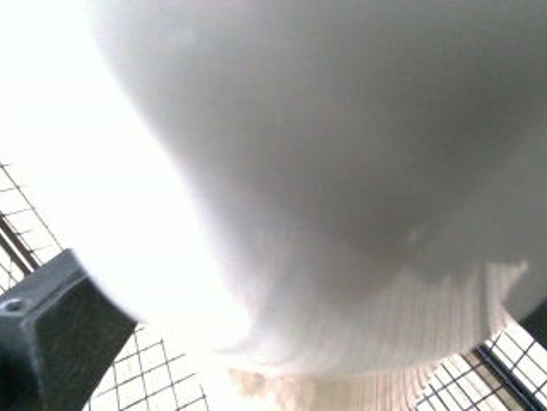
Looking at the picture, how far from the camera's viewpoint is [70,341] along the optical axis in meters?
0.065

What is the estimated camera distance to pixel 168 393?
0.632 ft

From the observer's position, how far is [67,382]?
65mm

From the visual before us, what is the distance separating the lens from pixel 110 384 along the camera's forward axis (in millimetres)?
199

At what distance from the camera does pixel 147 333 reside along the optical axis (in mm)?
219

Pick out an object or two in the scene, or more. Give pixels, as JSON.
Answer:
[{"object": "tumbler", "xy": [339, 172]}]

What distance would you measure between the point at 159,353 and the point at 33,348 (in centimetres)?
16.5

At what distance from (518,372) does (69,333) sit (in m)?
0.209

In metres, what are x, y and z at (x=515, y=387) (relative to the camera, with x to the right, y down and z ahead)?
(0.119, 0.090, 0.176)

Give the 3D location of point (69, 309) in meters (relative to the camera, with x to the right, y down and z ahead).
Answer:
(-0.035, 0.018, 0.065)

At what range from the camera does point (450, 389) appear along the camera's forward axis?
18.2 centimetres

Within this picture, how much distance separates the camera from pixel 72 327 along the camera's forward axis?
65 millimetres

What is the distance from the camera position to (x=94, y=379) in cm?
7.2
